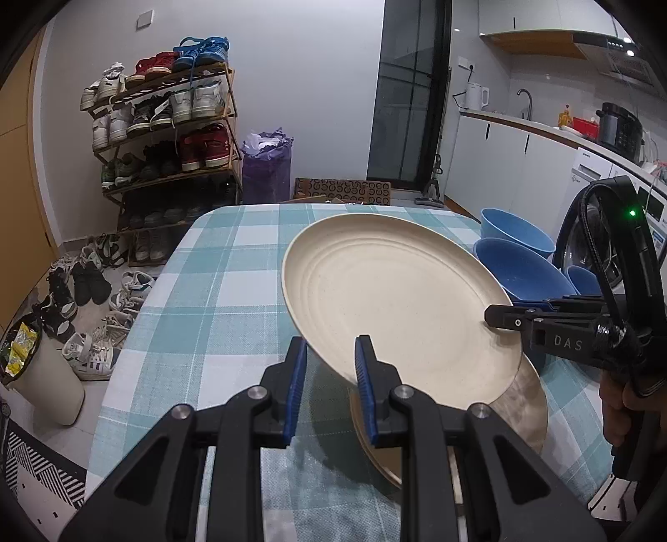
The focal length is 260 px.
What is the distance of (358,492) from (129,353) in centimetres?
26.3

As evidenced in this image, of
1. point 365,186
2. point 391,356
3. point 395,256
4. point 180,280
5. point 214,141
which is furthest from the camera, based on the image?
point 365,186

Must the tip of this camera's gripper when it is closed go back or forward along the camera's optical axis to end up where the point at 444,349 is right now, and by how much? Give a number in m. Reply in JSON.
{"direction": "forward", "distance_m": 0.035}

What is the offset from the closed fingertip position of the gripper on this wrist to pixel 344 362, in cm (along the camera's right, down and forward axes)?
(0.7, 1.3, 0.6)

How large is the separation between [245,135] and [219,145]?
23.5 centimetres

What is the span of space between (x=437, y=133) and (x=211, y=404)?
2144mm

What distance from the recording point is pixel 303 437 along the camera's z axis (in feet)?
0.572

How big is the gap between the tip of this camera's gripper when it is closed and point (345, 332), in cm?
2.8

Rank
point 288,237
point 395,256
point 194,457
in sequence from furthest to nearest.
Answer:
point 288,237 > point 395,256 > point 194,457

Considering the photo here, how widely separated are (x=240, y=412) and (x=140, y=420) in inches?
7.52

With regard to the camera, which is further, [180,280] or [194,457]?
[180,280]

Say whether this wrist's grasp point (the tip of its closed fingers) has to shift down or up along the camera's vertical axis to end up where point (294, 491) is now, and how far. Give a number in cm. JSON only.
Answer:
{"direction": "down", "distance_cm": 12.0}

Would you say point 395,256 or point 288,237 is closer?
point 395,256

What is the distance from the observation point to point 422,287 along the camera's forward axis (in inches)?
8.06

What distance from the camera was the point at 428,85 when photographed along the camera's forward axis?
1459mm

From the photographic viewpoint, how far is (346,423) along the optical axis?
187 mm

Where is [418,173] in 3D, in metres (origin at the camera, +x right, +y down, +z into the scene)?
(0.720, -0.858, 1.919)

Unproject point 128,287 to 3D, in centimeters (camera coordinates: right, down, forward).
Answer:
(-74.9, 4.0, 72.7)

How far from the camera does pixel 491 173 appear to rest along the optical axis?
1.382 m

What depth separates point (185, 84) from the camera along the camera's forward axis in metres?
0.725

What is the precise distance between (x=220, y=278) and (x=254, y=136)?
0.729 meters

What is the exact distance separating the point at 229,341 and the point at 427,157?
2067mm

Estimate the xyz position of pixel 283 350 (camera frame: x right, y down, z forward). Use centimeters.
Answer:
(-4.8, 7.3, 24.6)

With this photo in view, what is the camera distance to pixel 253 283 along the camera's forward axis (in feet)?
1.076

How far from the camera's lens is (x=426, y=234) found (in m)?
0.237

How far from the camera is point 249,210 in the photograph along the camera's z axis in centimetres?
52.2

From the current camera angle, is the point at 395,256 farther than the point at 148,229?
No
